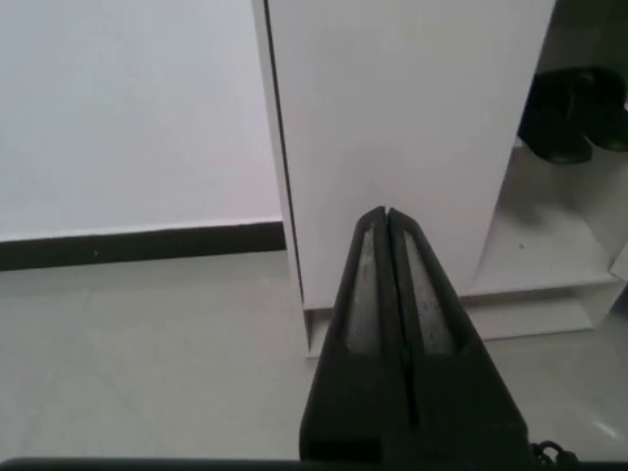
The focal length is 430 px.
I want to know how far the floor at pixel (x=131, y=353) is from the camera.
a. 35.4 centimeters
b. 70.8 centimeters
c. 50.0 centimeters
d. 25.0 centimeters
b
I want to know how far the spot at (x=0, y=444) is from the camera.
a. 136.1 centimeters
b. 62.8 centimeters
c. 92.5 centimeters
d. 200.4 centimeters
b
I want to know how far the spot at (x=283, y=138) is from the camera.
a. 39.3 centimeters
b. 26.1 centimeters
a
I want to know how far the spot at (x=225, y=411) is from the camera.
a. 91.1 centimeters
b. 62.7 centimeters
b
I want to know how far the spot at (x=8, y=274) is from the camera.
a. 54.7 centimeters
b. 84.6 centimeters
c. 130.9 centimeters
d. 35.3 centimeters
b
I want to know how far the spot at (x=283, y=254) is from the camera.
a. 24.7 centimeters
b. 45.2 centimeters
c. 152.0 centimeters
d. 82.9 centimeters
d
